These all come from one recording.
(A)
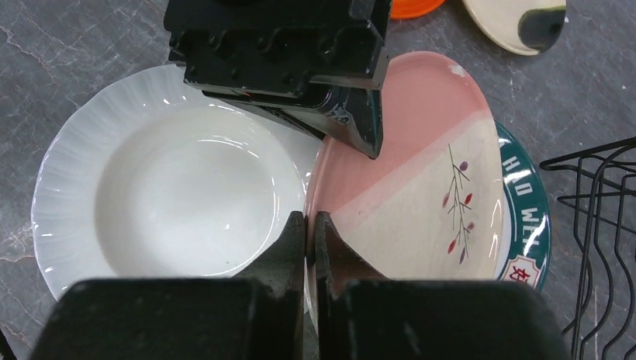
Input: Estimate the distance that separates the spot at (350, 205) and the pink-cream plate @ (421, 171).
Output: Just about 6.4 cm.
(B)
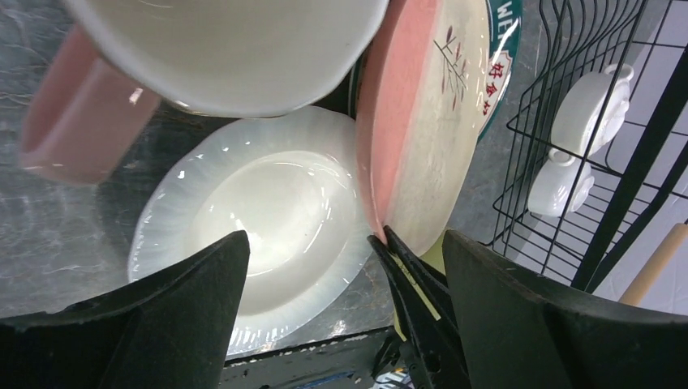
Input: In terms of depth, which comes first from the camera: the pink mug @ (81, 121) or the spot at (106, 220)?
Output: Looks like the pink mug @ (81, 121).
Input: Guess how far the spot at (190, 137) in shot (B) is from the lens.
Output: Somewhere near 19.7 cm.
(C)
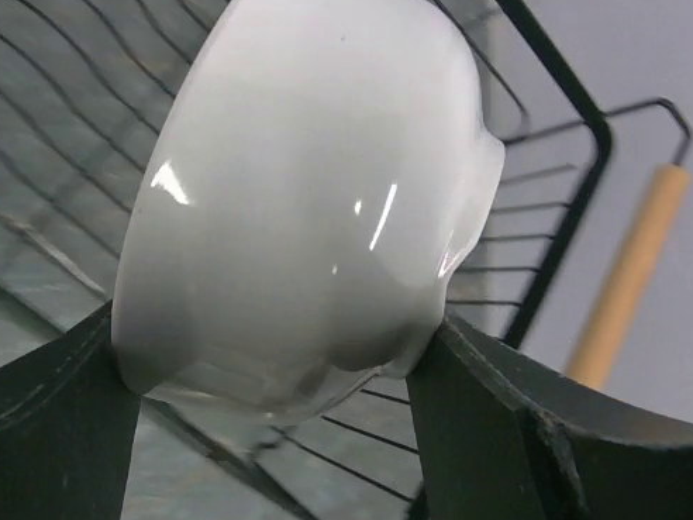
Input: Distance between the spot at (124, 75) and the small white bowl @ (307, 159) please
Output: Close to 33.3 cm.
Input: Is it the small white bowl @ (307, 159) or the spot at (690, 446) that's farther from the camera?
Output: The small white bowl @ (307, 159) is farther.
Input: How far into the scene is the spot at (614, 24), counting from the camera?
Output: It's 53.7 cm away.
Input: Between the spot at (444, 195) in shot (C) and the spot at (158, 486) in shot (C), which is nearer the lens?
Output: The spot at (444, 195) in shot (C) is closer to the camera.
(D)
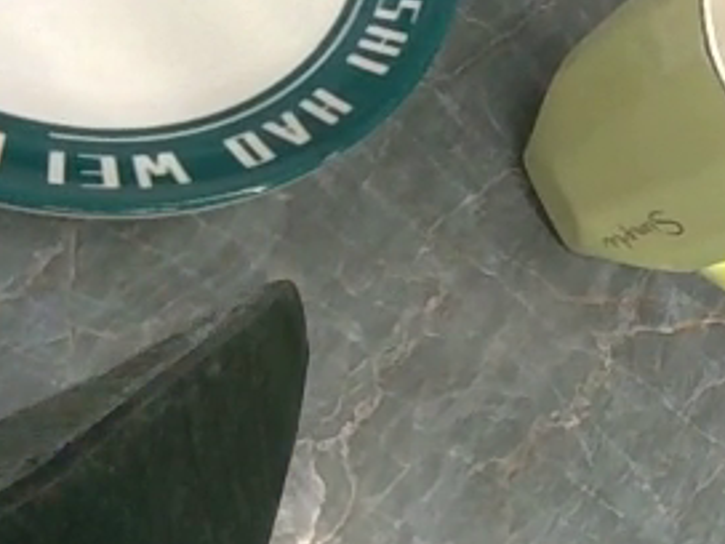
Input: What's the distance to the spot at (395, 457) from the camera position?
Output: I'd say 32.2 cm.
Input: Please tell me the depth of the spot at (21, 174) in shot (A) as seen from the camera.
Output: Somewhere near 21.3 cm.
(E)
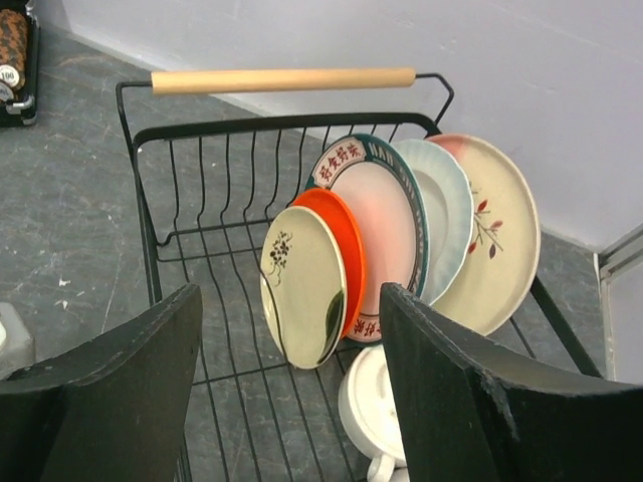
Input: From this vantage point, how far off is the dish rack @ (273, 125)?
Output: 41.1 cm from the camera.
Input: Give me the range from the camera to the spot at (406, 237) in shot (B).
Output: I'd say 27.9 cm.
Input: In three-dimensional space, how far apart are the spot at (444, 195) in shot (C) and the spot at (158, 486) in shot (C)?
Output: I get 35.3 cm.
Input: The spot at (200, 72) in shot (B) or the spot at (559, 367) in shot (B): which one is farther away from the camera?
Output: The spot at (200, 72) in shot (B), I'd say.
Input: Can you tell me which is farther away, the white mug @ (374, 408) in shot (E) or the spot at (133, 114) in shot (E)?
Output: The spot at (133, 114) in shot (E) lies farther out.
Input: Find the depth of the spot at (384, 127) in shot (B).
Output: Roughly 21.4 cm.
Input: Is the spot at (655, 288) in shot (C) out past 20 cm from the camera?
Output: Yep
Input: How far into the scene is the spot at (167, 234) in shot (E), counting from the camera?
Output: Roughly 49.2 cm from the viewpoint.
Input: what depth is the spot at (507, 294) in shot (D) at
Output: Estimated at 34.4 cm.
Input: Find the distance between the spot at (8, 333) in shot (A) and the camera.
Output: Around 20.0 cm.
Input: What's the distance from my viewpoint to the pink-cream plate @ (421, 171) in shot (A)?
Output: Looks like 20.7 cm.
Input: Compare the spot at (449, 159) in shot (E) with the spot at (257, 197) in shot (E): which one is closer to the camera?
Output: Pretty sure it's the spot at (449, 159) in shot (E).
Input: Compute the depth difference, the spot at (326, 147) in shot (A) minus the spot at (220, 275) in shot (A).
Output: Estimated -7.6 cm.
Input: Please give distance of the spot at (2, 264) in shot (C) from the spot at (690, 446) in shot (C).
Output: It's about 37.4 cm.
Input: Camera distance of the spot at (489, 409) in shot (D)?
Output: Roughly 33.4 cm from the viewpoint.
